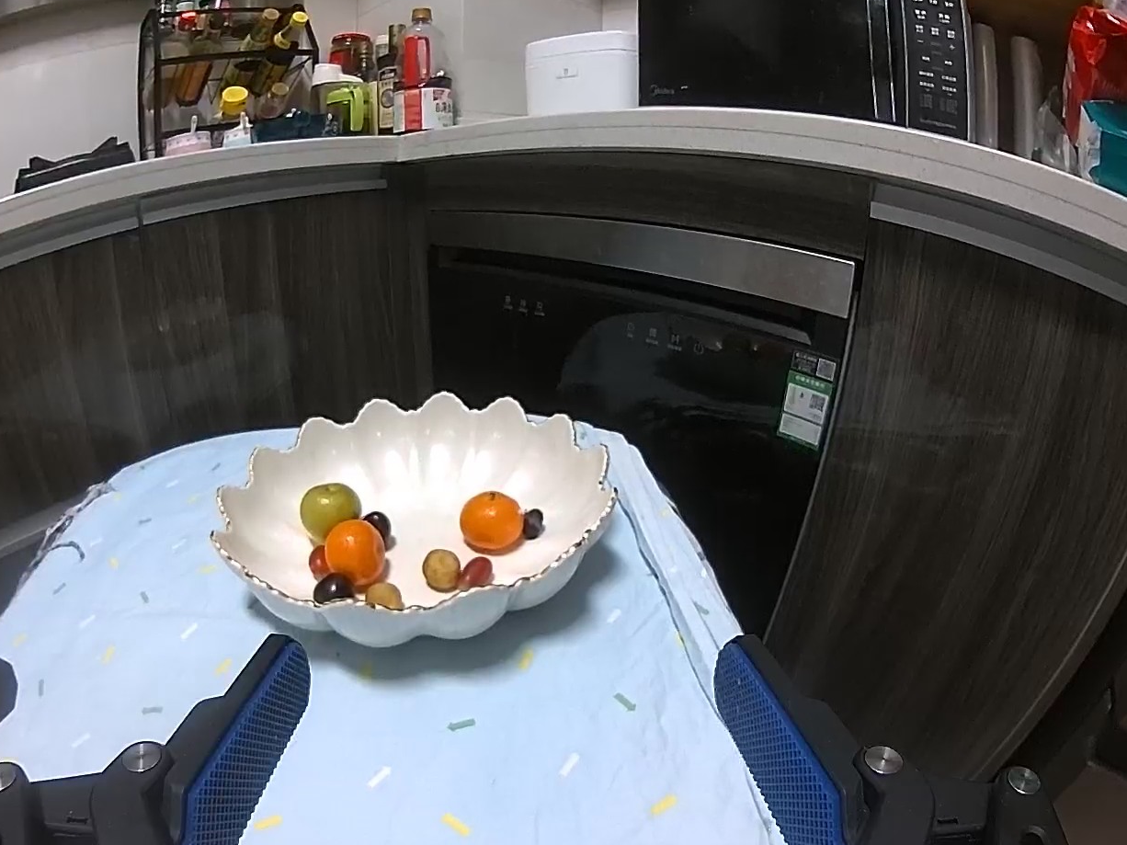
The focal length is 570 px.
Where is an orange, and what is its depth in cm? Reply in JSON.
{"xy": [491, 523], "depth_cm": 39.7}
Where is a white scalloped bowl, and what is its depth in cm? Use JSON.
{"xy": [414, 464], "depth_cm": 49.5}
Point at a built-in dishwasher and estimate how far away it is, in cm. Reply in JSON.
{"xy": [695, 344], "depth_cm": 52.3}
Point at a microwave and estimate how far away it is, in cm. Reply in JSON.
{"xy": [802, 58], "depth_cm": 44.1}
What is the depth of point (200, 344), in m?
0.632
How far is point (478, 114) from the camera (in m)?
0.833
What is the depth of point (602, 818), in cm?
22.9
